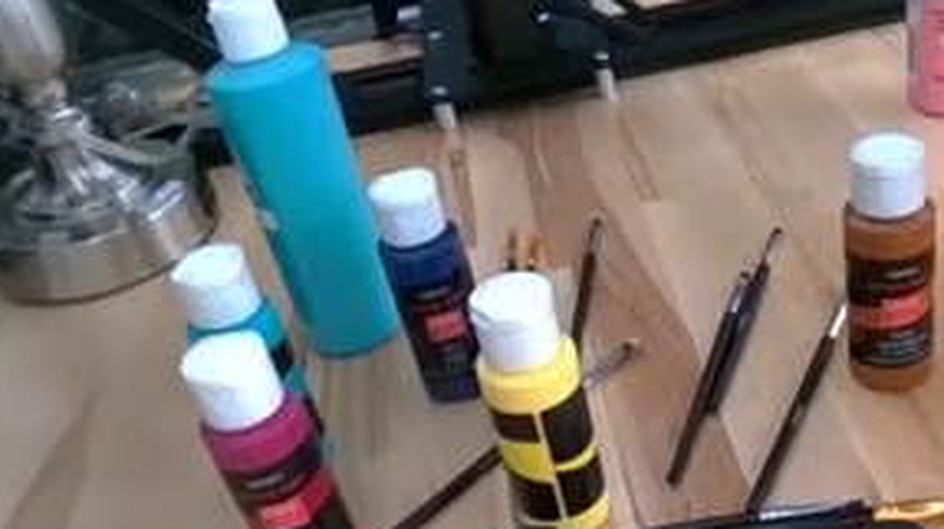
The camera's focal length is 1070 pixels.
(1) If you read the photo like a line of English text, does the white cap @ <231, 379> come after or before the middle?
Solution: Before
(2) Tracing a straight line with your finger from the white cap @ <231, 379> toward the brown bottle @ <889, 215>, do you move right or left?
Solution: Right
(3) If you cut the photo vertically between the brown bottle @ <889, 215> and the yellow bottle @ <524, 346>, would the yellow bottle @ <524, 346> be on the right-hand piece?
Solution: No
